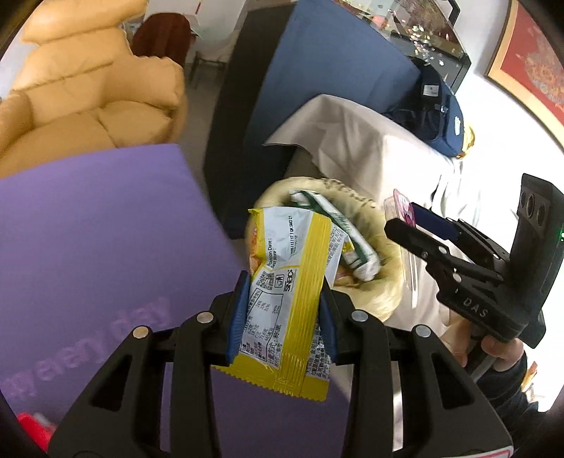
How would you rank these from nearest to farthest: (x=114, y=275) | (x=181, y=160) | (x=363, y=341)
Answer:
(x=363, y=341), (x=114, y=275), (x=181, y=160)

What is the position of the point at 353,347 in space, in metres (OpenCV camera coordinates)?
(0.025, 0.042, 0.063)

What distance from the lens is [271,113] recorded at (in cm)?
52.5

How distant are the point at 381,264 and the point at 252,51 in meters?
0.662

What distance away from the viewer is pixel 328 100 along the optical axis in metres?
0.489

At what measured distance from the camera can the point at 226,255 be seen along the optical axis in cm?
24.0

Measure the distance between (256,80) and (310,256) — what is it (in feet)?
1.804

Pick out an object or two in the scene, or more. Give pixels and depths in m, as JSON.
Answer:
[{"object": "crinkled yellow-and-white snack wrapper", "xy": [293, 299], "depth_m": 0.098}]

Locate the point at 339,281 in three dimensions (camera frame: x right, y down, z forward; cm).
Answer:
(7.3, 6.9, 25.3)

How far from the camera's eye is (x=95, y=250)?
16.7cm

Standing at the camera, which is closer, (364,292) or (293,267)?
(293,267)

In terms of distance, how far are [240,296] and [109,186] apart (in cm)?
26.6

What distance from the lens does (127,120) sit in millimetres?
391

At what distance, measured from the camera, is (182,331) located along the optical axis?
0.213 feet

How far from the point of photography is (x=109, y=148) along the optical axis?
35.0cm

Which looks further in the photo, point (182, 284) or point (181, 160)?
point (181, 160)

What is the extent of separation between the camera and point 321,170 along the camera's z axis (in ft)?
1.637

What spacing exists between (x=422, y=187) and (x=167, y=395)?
82.8 cm
